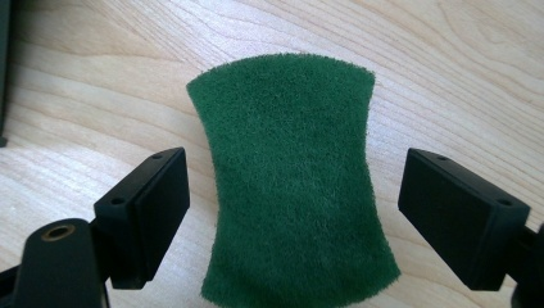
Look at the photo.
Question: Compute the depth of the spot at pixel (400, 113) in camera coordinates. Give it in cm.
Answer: I'd say 14.2 centimetres.

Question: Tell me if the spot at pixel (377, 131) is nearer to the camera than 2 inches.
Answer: No

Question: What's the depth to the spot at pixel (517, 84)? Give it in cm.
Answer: About 14.9 centimetres.

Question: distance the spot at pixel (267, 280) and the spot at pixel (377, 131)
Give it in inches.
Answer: Looks like 3.5 inches.

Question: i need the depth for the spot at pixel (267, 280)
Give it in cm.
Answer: About 10.0 centimetres from the camera.

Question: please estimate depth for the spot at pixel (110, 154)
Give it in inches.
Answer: Somewhere near 5.1 inches.

